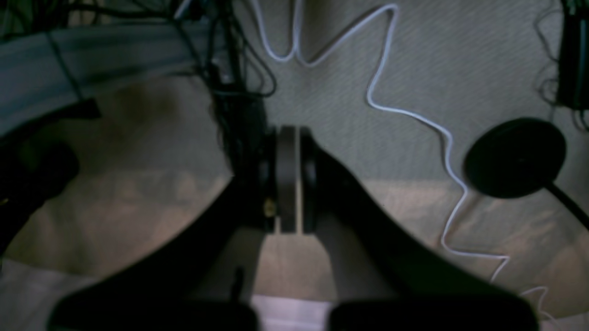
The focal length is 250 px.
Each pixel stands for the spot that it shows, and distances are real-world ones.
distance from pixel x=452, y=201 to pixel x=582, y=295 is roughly 322 mm
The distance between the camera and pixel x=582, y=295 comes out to 416 mm.
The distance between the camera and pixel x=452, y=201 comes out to 355 mm.
